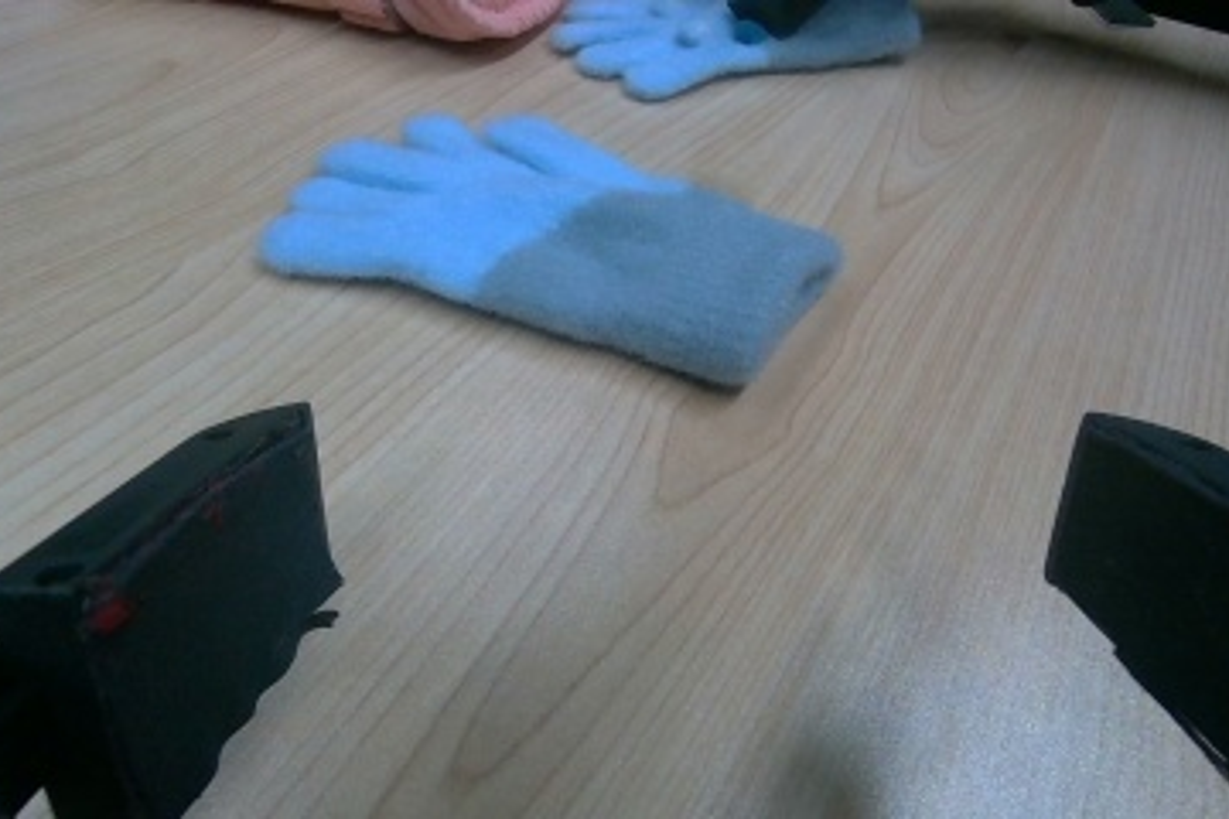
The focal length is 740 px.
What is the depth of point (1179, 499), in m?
0.070
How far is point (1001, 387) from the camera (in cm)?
17.2
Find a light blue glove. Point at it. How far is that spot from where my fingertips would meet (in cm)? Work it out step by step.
Where the fingertips would meet: pixel (681, 459), depth ≈ 11.4 cm
Light blue glove: pixel (664, 42), depth ≈ 26.5 cm
Ahead = object depth − fingertip depth = 26.5 − 11.4 = 15.1 cm
Right of the fingertips ≈ 0.7 cm
Down from the fingertips ≈ -14.0 cm
Straight-line distance = √(ahead² + right² + down²) = √(15.1² + 0.7² + (-14.0)²) = 20.6 cm
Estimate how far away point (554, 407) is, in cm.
15.8
